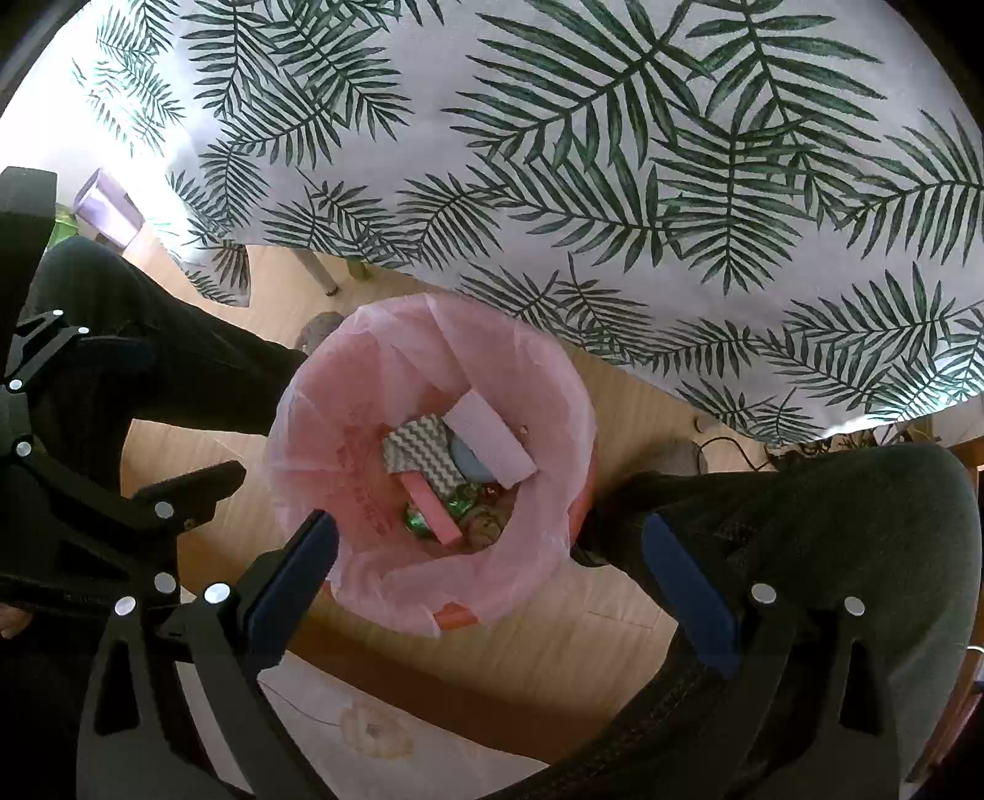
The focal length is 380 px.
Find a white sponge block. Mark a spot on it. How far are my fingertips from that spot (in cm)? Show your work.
Where the fingertips would meet: pixel (490, 513), depth ≈ 12.9 cm
White sponge block: pixel (488, 439), depth ≈ 48.0 cm
Forward = object depth − fingertip depth = 48.0 − 12.9 = 35.1 cm
Right of the fingertips ≈ 0.1 cm
Down from the fingertips ≈ 0.2 cm
Straight-line distance = √(forward² + right² + down²) = √(35.1² + 0.1² + 0.2²) = 35.1 cm
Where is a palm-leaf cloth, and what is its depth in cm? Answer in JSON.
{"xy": [615, 154], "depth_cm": 13.2}
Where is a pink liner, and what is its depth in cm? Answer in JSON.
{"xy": [368, 382], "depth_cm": 41.9}
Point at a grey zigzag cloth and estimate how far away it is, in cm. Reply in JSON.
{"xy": [418, 452], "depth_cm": 50.8}
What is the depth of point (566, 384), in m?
0.326
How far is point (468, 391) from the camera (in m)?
0.483
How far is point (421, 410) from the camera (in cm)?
52.1
